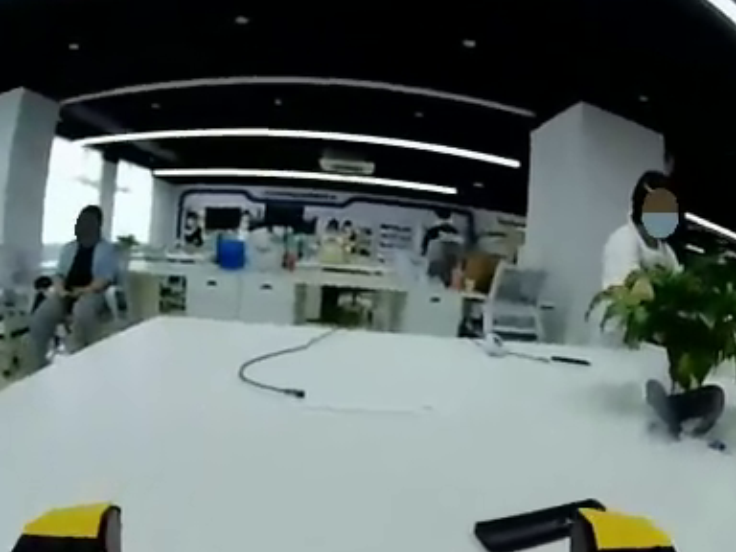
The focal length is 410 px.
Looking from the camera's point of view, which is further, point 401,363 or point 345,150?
point 345,150

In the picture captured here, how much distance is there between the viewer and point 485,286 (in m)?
2.862

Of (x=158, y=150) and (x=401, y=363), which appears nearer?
(x=401, y=363)

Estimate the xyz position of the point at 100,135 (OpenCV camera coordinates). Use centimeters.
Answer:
(-308.7, -173.0, 379.7)

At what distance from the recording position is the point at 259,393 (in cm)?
61.3

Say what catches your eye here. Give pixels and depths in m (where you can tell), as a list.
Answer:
- black remote control (535, 526): 0.302 m
- white bench (292, 470): 0.403 m
- dark cable (242, 372)
- potted plant (690, 338): 0.565 m

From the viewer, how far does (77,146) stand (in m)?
3.454

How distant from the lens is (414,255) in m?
3.534

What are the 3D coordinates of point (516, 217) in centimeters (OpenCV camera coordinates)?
(180.2, -72.9, 467.5)

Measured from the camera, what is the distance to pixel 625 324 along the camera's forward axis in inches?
27.06

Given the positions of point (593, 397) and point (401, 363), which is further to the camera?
point (401, 363)

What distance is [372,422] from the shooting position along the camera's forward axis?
55.4 cm

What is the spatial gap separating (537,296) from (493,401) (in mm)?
2451

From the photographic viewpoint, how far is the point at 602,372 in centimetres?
89.5

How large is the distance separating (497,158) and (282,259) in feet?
9.308

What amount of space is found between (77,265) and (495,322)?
2.749 meters

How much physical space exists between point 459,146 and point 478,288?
2.255 m

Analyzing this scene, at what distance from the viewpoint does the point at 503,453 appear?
475mm
